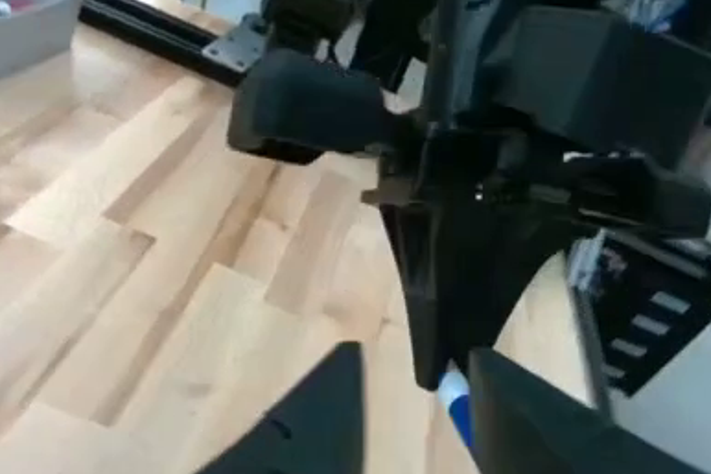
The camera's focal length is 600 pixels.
**Question:** Estimate the left/right move needed to align the gripper with the blue marker. Report lengths in m.
**Answer:** right 0.020 m

**Question:** What's the along-axis gap between the gripper tips and the blue marker?
(A) 0.035 m (B) 0.094 m (C) 0.058 m (D) 0.154 m
**Answer:** (B)

**Question:** wrist view, fingers at the blue marker, up or down?
(A) down (B) up
**Answer:** (A)

